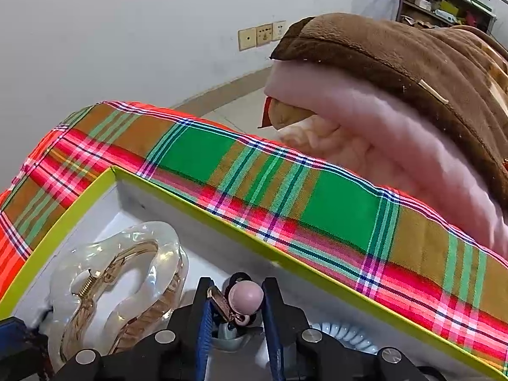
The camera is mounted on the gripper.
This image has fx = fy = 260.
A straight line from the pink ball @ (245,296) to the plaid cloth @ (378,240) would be 0.09m long.
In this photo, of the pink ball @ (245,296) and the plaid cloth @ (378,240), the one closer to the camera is the pink ball.
